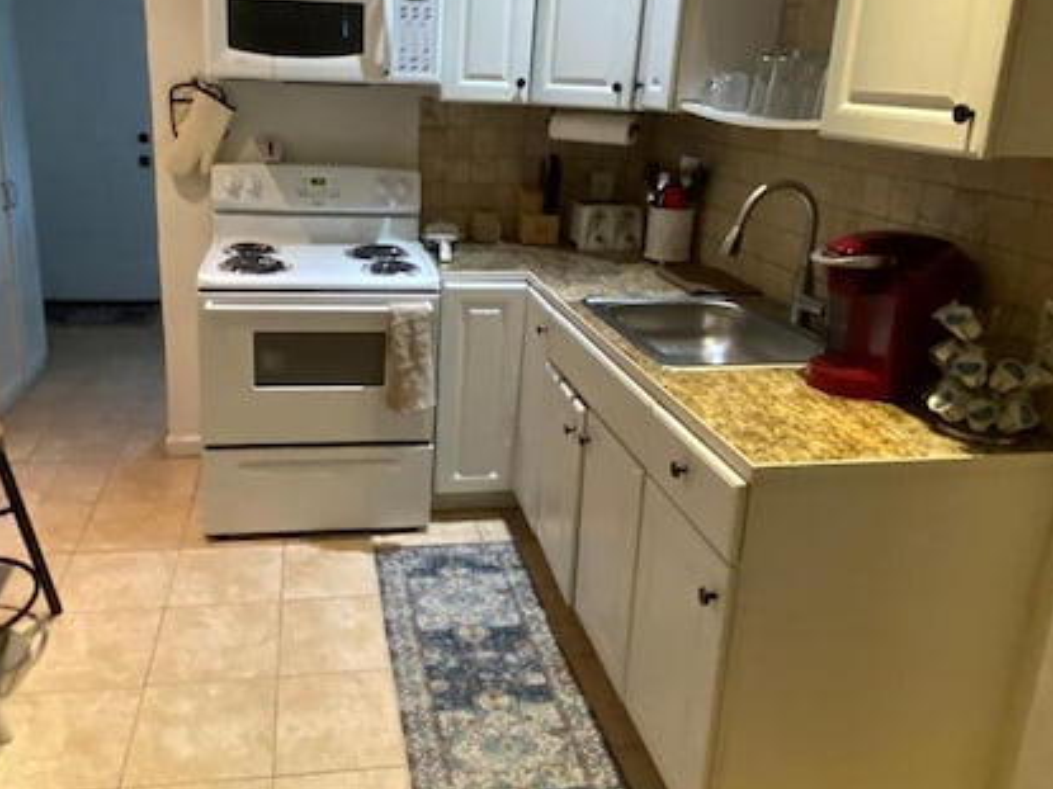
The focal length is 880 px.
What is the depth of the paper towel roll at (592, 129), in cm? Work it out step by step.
Endpoints: (547, 126), (637, 130)
True span: about 30.9 cm
Span in the image = sqrt((637 - 547)^2 + (130 - 126)^2) = 90 px
Distance = focal length * true span / span in the image = 880 * 30.9 / 90 = 302.1 cm
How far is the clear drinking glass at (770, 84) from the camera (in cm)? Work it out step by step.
Endpoints: (773, 50), (762, 117)
True span: about 17.0 cm
Span in the image = sqrt((773 - 762)^2 + (117 - 50)^2) = 68 px
Distance = focal length * true span / span in the image = 880 * 17.0 / 68 = 220.0 cm
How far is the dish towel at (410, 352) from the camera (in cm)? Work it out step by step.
Endpoints: (410, 308), (410, 413)
True span: about 33.0 cm
Span in the image = 413 - 308 = 105 px
Distance = focal length * true span / span in the image = 880 * 33.0 / 105 = 276.6 cm
